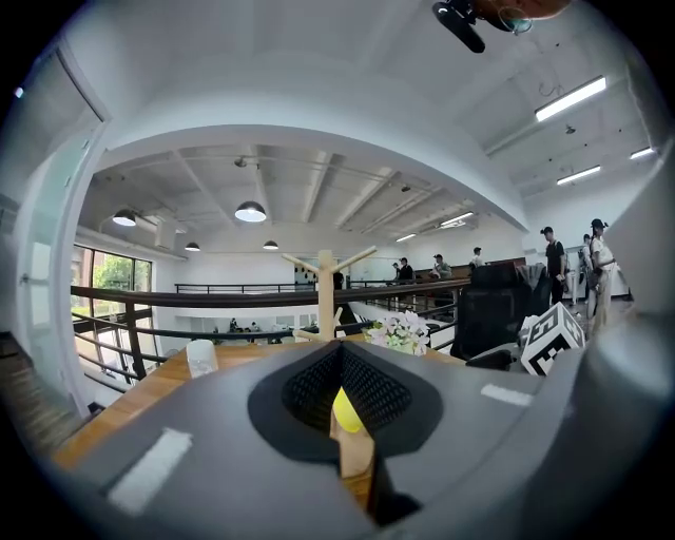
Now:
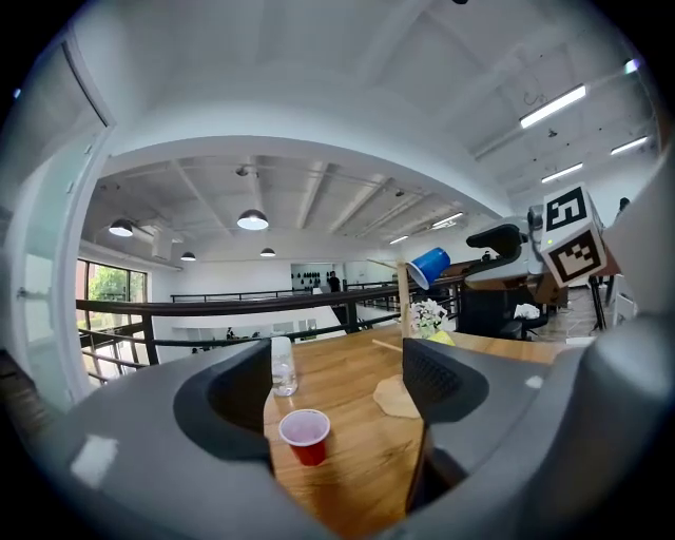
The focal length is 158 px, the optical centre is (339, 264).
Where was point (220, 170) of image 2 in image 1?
[222, 161]
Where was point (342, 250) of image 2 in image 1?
[347, 246]
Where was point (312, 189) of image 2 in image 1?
[316, 182]
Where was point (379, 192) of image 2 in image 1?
[385, 186]
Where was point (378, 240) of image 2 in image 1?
[384, 237]
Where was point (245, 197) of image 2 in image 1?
[248, 189]
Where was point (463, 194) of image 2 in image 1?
[474, 191]
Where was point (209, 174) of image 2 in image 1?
[211, 166]
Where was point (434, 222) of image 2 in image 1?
[442, 220]
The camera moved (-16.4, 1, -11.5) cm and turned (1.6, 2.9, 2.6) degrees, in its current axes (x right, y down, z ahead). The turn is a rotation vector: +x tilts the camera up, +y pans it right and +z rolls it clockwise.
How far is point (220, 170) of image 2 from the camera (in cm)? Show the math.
Same point in image 1: (222, 161)
Lens distortion: too large to triangulate
Depth by eye ≈ 256.4 cm
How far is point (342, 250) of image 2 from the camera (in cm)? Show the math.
Same point in image 1: (347, 246)
Lens distortion: small
With the camera's turn undone = (347, 246) rotated by (-1.6, -2.9, -2.6) degrees = (338, 250)
Disparity in x = 338 − 342 = -4 px, too small to triangulate
Depth by eye ≈ 732.4 cm
